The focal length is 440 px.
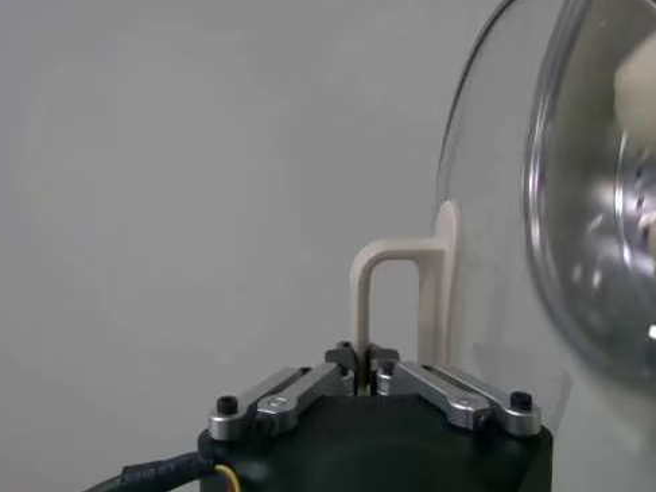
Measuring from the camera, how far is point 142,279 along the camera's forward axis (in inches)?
22.57

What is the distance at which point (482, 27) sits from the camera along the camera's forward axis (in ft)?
1.604

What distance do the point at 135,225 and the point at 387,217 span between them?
31.4cm

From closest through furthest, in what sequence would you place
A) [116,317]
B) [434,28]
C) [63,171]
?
[434,28] < [63,171] < [116,317]

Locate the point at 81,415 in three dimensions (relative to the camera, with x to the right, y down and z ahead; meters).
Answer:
(-0.348, 0.239, 0.625)

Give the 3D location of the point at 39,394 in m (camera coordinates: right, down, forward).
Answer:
(-0.400, 0.206, 0.615)

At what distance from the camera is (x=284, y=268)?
0.567 metres

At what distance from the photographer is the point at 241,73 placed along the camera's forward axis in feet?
1.669

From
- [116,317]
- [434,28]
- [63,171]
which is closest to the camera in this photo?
[434,28]

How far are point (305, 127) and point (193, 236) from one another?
0.194 m

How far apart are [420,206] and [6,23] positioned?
20.40 inches

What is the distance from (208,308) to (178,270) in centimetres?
6.2

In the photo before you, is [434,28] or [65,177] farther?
[65,177]

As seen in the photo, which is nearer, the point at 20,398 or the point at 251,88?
the point at 251,88

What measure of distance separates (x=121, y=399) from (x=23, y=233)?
0.255m

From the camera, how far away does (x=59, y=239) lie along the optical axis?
55.9cm

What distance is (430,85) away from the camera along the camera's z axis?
507 millimetres

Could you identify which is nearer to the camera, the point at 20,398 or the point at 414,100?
the point at 414,100

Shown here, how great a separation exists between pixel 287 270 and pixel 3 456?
1.649ft

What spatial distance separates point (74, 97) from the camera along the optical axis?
0.520 meters

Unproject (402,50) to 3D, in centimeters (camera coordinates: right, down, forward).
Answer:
(8.4, -22.0, 49.8)

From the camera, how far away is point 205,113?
52.1 cm

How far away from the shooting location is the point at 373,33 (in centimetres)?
49.4
